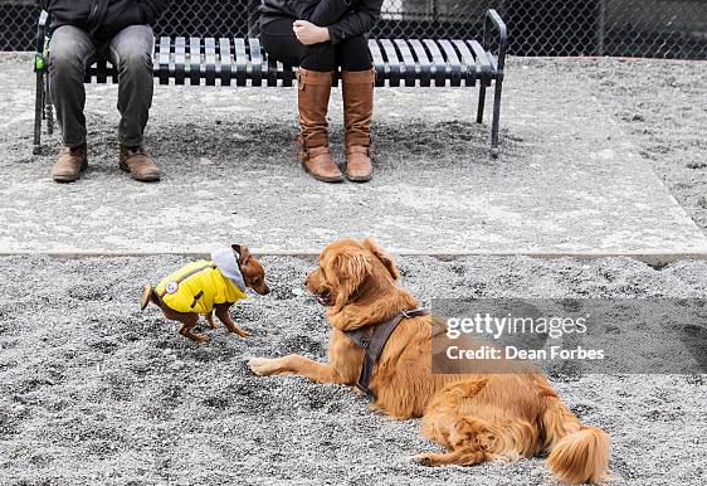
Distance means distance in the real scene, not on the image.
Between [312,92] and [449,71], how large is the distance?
753 mm

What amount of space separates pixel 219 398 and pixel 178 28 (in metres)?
5.03

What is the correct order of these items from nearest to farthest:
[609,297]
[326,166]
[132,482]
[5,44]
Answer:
[132,482] → [609,297] → [326,166] → [5,44]

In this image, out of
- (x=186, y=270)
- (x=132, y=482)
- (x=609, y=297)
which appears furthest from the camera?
(x=609, y=297)

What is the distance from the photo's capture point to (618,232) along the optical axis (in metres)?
5.58

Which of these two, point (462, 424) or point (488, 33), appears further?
point (488, 33)

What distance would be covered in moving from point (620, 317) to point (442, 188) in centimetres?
160

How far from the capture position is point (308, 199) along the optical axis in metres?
5.89

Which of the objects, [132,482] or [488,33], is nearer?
[132,482]

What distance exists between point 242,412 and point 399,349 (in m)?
0.56

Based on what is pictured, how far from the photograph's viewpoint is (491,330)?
4.64m

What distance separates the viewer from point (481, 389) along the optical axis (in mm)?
3644

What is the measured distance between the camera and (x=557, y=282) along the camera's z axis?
198 inches

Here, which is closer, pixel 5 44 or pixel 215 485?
pixel 215 485

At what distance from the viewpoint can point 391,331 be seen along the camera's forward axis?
3850 millimetres

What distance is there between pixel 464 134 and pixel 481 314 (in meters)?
2.45

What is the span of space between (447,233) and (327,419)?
6.01 ft

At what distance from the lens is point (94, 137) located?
21.9ft

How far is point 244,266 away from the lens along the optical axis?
4.21m

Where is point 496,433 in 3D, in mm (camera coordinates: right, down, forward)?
(431, 575, 3577)

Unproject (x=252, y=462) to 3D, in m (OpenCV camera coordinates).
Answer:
(-0.31, 0.66, 3.59)

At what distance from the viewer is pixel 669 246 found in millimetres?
5400

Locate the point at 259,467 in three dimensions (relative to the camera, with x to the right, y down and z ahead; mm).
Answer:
(-281, 673, 3560)
